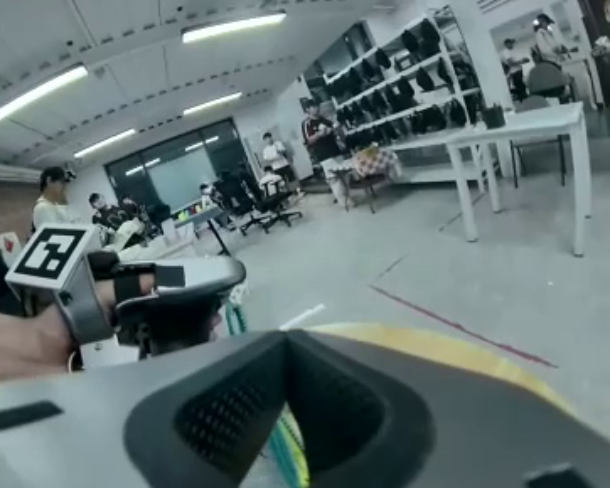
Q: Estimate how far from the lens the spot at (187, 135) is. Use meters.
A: I'd estimate 4.150m.
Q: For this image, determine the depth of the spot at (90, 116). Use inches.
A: Roughly 118.1in from the viewpoint.
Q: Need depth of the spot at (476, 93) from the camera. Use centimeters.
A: The camera is 219.8cm from the spot at (476, 93).
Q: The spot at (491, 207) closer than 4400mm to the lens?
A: yes
